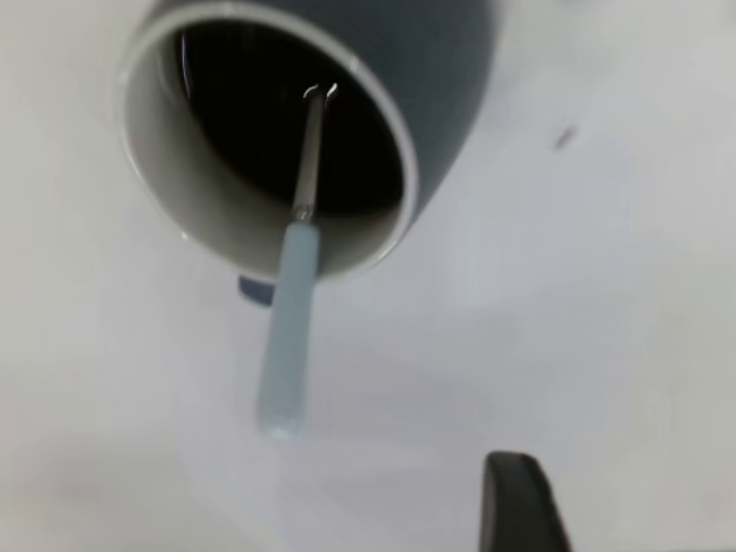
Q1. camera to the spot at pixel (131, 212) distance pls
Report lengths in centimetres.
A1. Approx. 35.9 cm.

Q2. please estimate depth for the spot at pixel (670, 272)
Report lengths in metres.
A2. Approx. 0.310 m.

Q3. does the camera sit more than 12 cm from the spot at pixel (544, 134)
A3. Yes.

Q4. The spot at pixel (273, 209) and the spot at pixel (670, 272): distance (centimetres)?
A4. Approx. 15.8 cm.

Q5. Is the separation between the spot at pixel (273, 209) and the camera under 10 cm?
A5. No.

